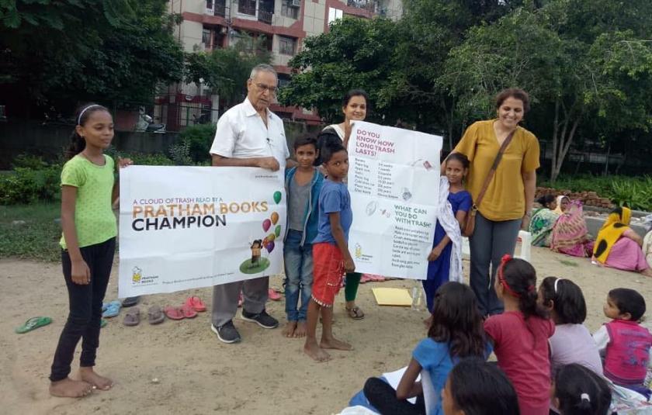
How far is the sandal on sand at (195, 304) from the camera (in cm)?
448.8
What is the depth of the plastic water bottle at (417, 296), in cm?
493.4
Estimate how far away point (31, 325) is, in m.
3.891
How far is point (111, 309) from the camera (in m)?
4.258
